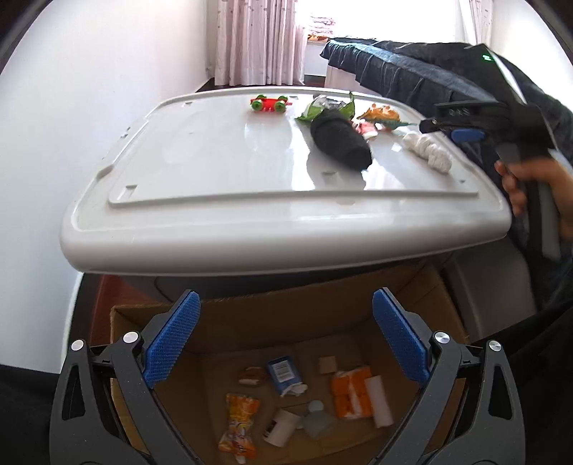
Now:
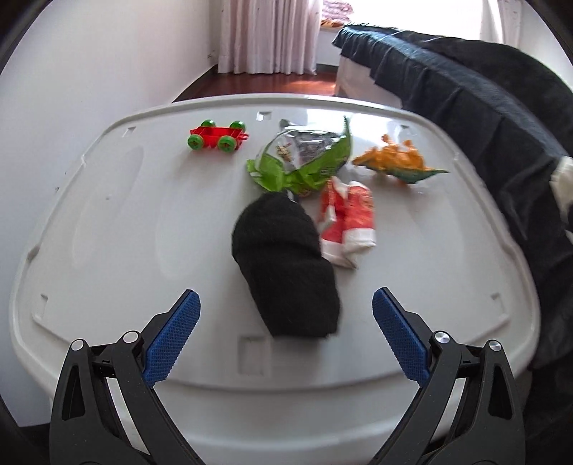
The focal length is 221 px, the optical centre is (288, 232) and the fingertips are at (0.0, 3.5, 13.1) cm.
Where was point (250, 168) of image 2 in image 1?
[301, 117]
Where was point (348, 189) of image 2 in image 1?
[358, 123]
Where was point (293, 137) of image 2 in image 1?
[325, 99]
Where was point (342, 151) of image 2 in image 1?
[352, 107]
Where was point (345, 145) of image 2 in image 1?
[353, 106]
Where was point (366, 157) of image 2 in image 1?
[364, 114]
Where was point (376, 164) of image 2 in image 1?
[371, 116]
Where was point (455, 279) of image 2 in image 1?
[431, 170]
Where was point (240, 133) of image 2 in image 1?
[287, 102]
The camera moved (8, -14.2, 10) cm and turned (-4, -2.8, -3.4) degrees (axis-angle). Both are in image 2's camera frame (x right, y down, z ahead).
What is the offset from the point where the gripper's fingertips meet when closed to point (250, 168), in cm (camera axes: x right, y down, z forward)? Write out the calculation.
In image 1: (301, 117)
Lens distortion: too large to triangulate
Estimated depth: about 19.8 cm
Right of the camera: about -3.5 cm
Down from the camera: about -5.9 cm
Offset = (right, down, depth) - fingertips = (-3.5, -5.9, 19.8) - (0.0, 3.5, 13.1) = (-3.5, -9.4, 6.7) cm
If I closed now, would that point be between the fingertips? no
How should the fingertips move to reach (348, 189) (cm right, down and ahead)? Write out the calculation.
In image 1: (358, 123)
Lens distortion: too large to triangulate
Estimated depth: about 17.2 cm
Right of the camera = (x - centre x) * depth / focal length = (348 - 288) * 17.2 / 221 = 4.7 cm
Down from the camera = (y - centre y) * depth / focal length = (189 - 232) * 17.2 / 221 = -3.3 cm
Offset = (right, down, depth) - fingertips = (4.7, -3.3, 17.2) - (0.0, 3.5, 13.1) = (4.7, -6.8, 4.1) cm
If I closed now, would that point be between the fingertips? no
